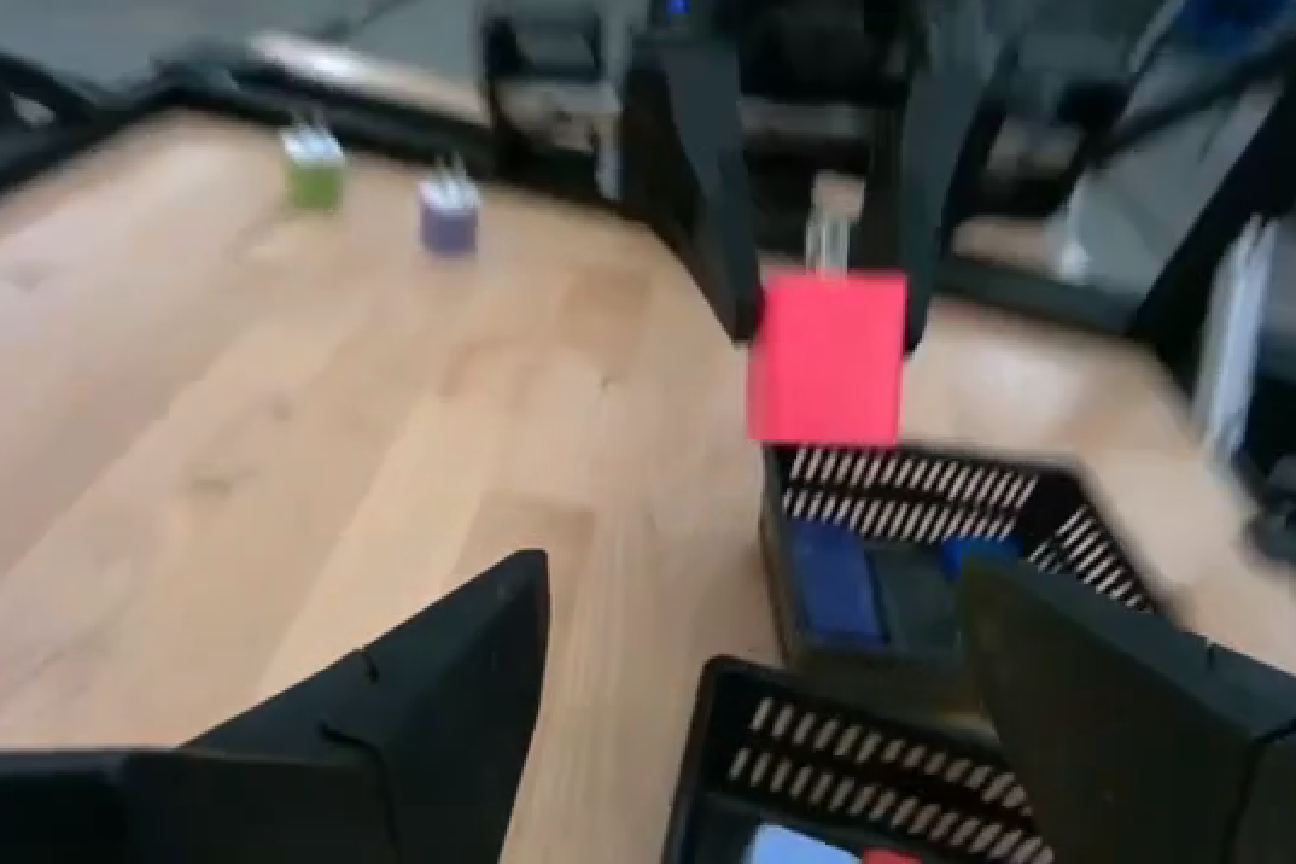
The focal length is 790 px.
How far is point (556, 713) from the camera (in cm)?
26.7
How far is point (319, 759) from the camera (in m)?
0.06
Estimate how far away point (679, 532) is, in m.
0.34
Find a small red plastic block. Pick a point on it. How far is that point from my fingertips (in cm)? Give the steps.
Where the fingertips would meet: at (750, 574), depth ≈ 11.0 cm
Small red plastic block: at (824, 372), depth ≈ 18.1 cm
Forward = object depth − fingertip depth = 18.1 − 11.0 = 7.1 cm
Right of the fingertips ≈ 2.4 cm
Down from the fingertips ≈ -3.4 cm
Distance = √(forward² + right² + down²) = √(7.1² + 2.4² + (-3.4)²) = 8.2 cm
